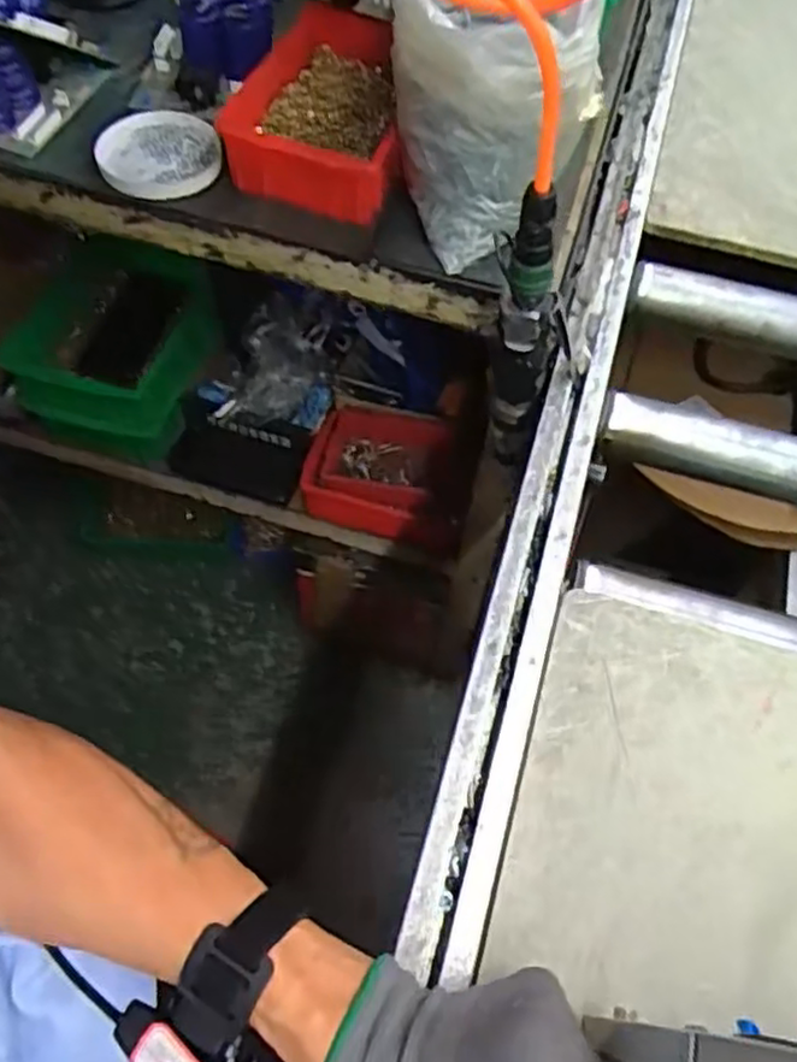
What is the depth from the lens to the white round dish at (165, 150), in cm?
64.4
